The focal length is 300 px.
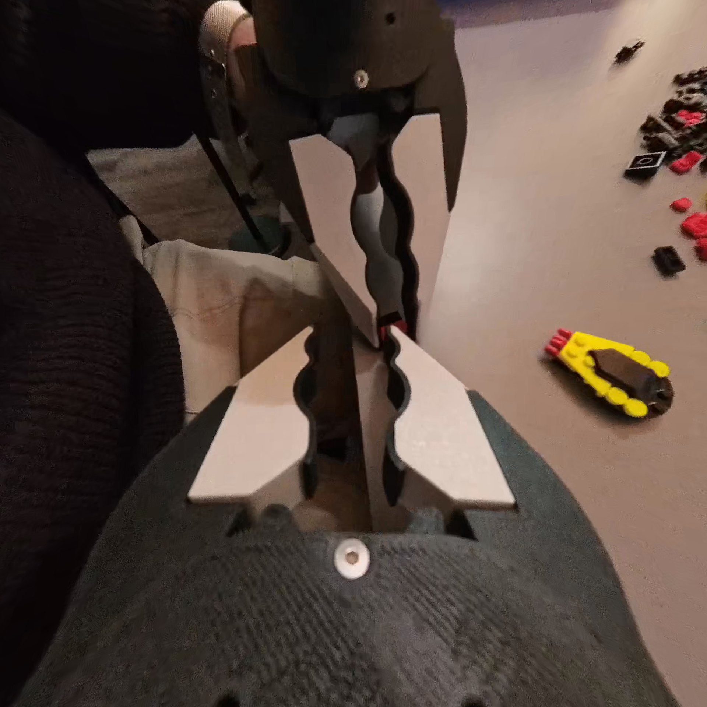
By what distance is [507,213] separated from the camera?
0.647 ft

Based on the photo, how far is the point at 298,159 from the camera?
123mm

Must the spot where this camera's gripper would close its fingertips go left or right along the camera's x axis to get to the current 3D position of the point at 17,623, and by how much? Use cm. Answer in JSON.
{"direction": "left", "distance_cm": 13.1}

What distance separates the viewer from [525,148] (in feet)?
0.722

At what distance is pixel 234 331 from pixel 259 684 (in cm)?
24.6

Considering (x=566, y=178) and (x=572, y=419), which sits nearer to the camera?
(x=572, y=419)

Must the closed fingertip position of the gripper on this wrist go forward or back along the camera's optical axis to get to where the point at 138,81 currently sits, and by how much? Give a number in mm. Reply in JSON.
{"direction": "forward", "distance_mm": 36}

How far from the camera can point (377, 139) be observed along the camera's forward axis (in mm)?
148

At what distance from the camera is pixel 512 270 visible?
18.0 centimetres

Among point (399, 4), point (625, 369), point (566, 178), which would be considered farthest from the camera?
point (566, 178)

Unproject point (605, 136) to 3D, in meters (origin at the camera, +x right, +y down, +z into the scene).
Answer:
(0.183, -0.158, 0.215)

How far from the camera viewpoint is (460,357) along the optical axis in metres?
0.161

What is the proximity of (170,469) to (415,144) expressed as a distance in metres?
0.149

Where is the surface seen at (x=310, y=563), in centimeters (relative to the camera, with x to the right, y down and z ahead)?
(-0.7, 3.5, 4.9)

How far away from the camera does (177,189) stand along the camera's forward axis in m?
1.358

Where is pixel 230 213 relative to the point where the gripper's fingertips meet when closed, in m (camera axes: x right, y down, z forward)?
(-0.521, -0.582, 1.106)

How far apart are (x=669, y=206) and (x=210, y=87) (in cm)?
29.2

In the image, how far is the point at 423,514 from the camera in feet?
0.195

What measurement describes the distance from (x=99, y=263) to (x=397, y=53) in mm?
179

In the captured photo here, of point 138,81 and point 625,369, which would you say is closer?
point 625,369

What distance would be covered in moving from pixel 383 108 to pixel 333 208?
0.159 feet

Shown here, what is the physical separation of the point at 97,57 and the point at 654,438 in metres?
0.362

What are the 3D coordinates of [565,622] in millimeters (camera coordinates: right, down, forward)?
(31, 39, 43)

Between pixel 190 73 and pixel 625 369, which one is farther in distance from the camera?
pixel 190 73

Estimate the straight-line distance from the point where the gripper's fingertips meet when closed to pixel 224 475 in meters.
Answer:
0.100

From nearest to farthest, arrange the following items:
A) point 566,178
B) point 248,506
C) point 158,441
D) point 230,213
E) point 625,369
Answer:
point 248,506 → point 625,369 → point 158,441 → point 566,178 → point 230,213

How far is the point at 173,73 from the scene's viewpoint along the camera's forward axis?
18.6 cm
